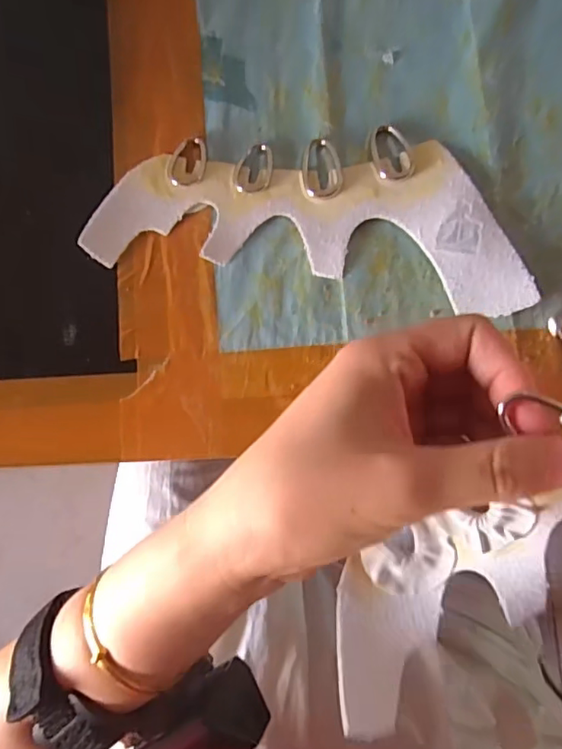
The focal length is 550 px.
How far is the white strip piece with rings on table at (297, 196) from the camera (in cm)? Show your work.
Edge pixels: (80, 234), (539, 292)
Actual size ~ 23.3 cm
Size in pixels = sqrt((539 - 80)**2 + (292 - 234)**2) = 463 px
Distance from the camera = focal length * actual size / size in pixels = 550 * 23.3 / 463 = 27.7 cm
